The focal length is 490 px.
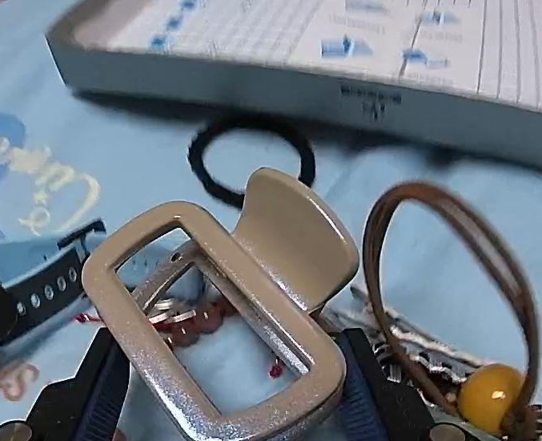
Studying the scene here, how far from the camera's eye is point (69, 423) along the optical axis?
0.073 meters

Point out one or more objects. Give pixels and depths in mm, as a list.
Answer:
- watch (29,274): 147 mm
- amber bead (486,386): 108 mm
- tray (382,99): 182 mm

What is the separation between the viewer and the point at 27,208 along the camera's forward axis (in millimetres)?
210

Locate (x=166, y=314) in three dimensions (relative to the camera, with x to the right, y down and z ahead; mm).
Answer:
(-29, 26, 132)

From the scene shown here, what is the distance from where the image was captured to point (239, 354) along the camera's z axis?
136mm

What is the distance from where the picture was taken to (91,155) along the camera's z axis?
9.22 inches

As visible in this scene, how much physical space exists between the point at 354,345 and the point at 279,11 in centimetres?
23.2

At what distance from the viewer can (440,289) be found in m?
0.148

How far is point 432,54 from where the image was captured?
232mm

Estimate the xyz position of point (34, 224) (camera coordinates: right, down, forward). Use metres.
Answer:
(-0.105, 0.002, 0.202)

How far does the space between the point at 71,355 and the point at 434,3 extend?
267 mm

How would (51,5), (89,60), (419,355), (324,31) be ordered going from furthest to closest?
(51,5)
(324,31)
(89,60)
(419,355)

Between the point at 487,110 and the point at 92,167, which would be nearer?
the point at 487,110

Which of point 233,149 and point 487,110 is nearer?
point 487,110

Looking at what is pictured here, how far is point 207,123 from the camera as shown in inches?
9.24

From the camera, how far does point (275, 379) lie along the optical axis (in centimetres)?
12.8

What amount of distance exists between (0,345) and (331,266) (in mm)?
115
